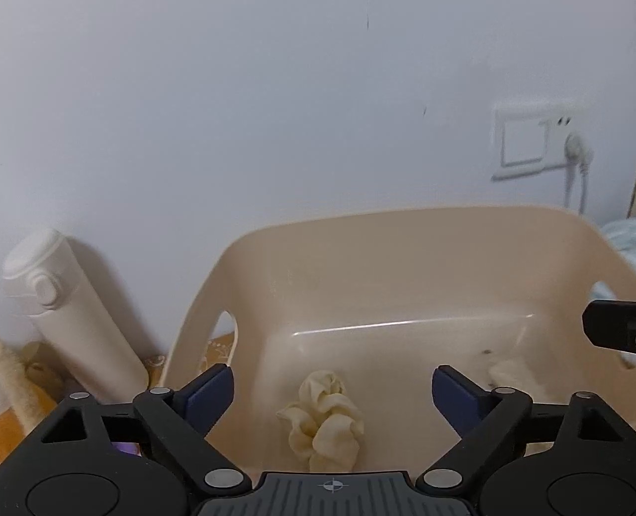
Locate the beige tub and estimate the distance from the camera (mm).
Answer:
(434, 275), 311 mm

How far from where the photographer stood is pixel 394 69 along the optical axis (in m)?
0.290

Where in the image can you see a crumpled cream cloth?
(322, 421)

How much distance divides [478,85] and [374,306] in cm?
24.3

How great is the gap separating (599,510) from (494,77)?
38.4 cm

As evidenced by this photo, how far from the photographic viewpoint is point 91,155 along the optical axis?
250mm

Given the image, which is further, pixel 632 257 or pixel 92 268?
pixel 632 257

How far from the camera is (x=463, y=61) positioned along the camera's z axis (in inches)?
11.83

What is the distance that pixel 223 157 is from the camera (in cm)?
29.0

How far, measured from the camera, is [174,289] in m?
0.336

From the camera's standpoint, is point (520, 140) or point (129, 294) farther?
point (520, 140)

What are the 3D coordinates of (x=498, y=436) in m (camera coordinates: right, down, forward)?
(0.040, 0.040, 0.069)

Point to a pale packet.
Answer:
(516, 379)

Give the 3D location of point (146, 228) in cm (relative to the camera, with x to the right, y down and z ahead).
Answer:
(-14.8, -2.7, 29.8)

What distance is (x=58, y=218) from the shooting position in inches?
10.36

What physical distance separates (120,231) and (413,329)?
27.7 cm

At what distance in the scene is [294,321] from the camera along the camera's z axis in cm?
33.8

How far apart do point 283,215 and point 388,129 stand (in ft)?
0.407

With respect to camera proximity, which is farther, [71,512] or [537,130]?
[537,130]

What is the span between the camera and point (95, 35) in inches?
7.99

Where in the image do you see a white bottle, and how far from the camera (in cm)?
(69, 312), 24.0 cm
